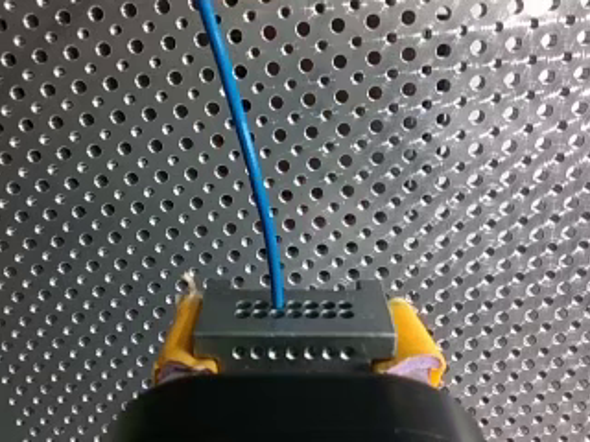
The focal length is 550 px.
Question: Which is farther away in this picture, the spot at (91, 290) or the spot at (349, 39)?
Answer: The spot at (91, 290) is more distant.

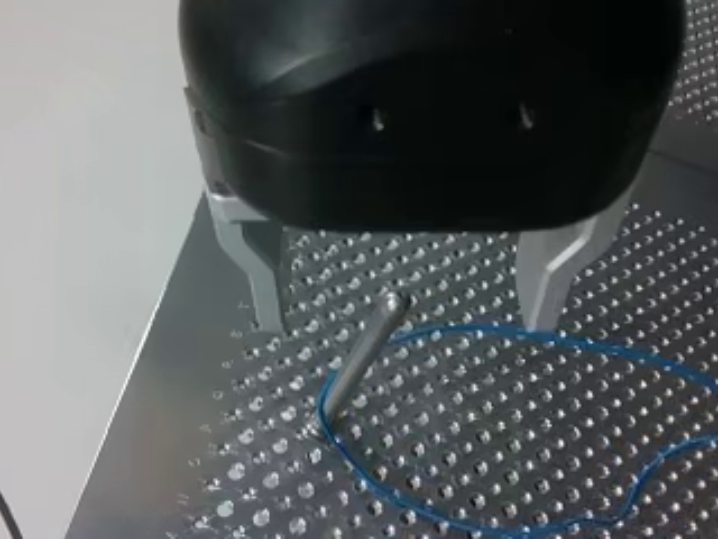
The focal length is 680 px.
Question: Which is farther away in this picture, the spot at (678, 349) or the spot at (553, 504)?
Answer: The spot at (678, 349) is more distant.

